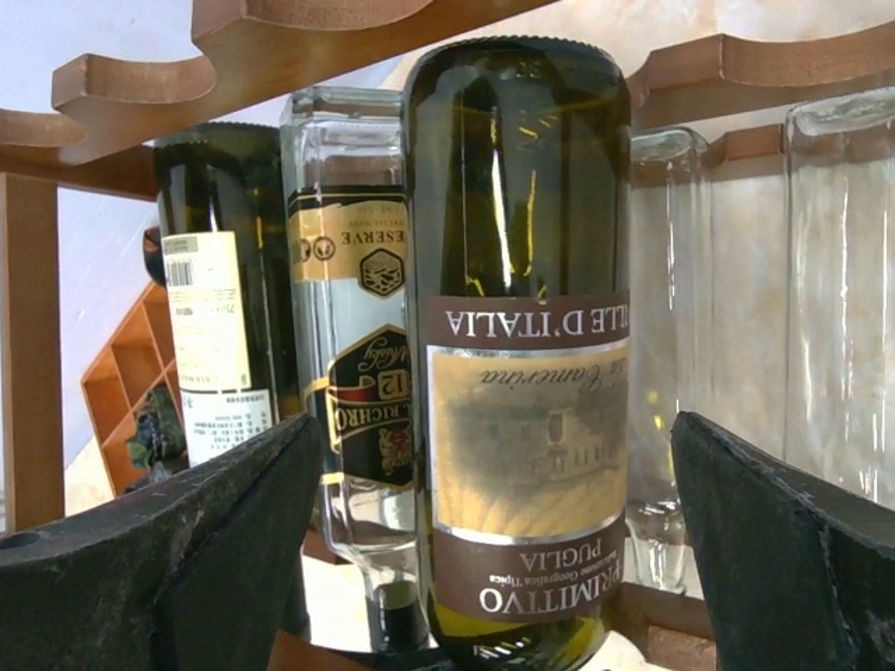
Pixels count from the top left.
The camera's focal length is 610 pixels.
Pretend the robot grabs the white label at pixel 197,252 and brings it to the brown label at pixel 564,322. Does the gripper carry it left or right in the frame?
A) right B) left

A) right

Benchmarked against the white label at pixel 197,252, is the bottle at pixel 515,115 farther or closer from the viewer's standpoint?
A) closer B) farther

A) closer

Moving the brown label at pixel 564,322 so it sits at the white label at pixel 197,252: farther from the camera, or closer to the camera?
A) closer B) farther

B) farther

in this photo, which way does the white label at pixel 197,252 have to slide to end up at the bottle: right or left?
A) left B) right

B) right

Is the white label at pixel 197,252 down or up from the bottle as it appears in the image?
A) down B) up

A) down

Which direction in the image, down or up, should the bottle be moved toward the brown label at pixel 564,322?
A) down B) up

A) down

